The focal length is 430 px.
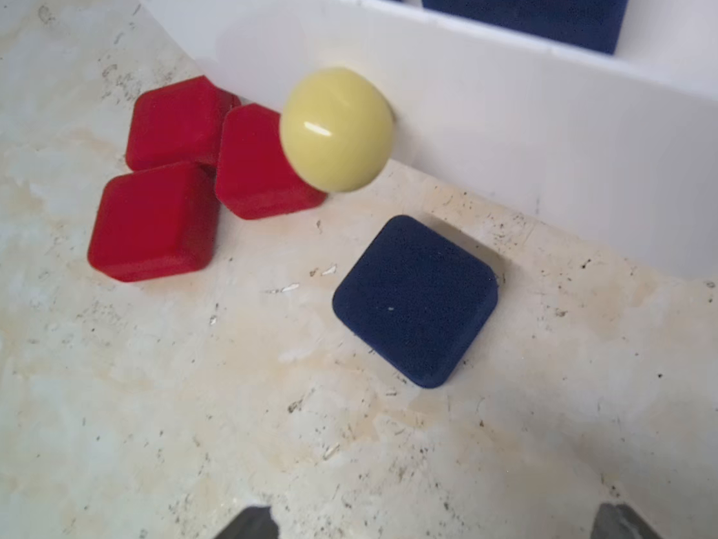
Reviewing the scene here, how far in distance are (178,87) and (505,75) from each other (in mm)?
247

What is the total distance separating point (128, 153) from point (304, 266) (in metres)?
0.123

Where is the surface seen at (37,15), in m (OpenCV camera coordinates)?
(-0.257, -0.196, 0.411)

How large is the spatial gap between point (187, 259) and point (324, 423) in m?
0.106

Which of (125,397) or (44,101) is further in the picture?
(44,101)

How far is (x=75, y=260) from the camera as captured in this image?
0.288 meters

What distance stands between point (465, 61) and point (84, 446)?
246mm

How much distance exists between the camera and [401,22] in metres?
0.082

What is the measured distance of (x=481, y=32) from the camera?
72 millimetres

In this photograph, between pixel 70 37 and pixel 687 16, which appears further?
pixel 70 37

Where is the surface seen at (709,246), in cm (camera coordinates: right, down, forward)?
(7.4, -0.5, 8.0)

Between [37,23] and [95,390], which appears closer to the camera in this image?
[95,390]

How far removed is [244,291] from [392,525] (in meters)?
0.126

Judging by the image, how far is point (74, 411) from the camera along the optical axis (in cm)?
24.8

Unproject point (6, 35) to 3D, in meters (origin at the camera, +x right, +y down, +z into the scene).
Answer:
(-0.281, -0.180, 0.414)

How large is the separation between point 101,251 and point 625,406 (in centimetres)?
25.5

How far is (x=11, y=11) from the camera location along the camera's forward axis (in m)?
0.427

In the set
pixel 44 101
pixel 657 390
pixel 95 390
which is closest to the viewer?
pixel 657 390

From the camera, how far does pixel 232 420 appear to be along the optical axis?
0.212 metres

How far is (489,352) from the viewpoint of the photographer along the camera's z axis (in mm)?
178

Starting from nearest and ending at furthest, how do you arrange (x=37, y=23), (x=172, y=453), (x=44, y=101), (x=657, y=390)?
(x=657, y=390)
(x=172, y=453)
(x=44, y=101)
(x=37, y=23)

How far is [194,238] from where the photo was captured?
239mm

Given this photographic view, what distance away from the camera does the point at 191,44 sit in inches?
5.92
